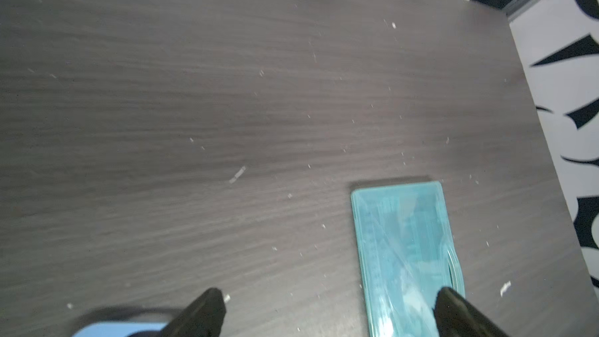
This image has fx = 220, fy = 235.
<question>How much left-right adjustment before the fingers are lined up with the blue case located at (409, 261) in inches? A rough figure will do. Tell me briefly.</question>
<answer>5in to the right, approximately.</answer>
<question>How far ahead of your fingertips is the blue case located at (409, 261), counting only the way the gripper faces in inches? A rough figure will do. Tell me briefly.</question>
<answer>6in or so.</answer>
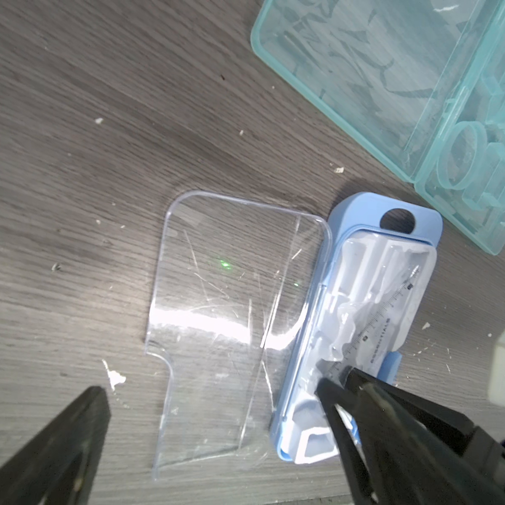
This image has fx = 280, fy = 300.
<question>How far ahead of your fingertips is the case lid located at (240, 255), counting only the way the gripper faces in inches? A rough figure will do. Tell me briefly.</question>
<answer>3in or so.</answer>
